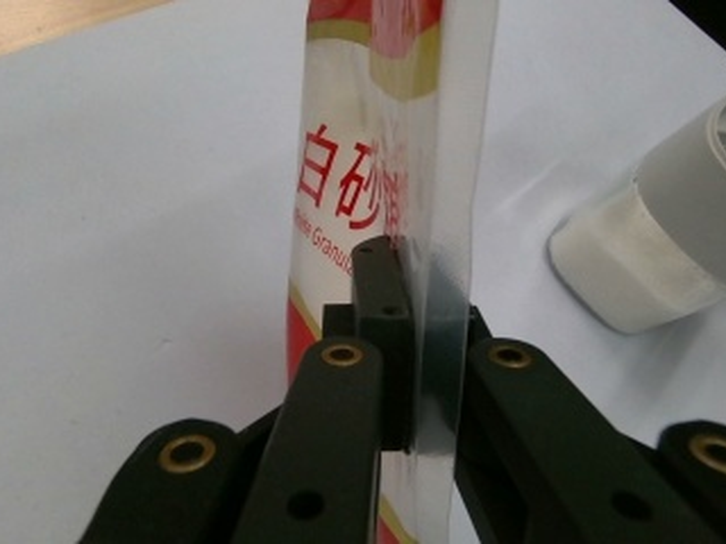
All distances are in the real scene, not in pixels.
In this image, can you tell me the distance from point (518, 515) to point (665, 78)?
43.3 cm

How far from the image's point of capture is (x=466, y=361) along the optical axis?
7.7cm

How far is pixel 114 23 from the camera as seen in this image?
10.01 inches

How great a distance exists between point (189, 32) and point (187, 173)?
0.304 ft

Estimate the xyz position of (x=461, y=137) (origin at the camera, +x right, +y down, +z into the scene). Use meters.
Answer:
(0.013, -0.018, 0.066)

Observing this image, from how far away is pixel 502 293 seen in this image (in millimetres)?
260

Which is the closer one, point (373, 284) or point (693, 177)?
point (373, 284)

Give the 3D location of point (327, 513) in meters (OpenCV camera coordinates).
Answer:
(-0.004, 0.024, 0.049)

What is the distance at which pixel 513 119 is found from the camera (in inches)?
12.59

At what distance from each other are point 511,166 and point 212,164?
175 mm

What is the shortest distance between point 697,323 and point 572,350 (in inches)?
3.76

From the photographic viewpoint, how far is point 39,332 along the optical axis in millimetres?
184

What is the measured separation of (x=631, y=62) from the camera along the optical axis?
1.273ft

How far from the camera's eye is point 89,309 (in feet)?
0.63

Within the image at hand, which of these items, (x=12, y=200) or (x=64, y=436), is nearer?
(x=64, y=436)

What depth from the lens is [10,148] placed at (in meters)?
0.21

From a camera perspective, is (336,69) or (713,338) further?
(713,338)

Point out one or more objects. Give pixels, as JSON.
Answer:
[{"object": "sugar bag", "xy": [398, 137]}]
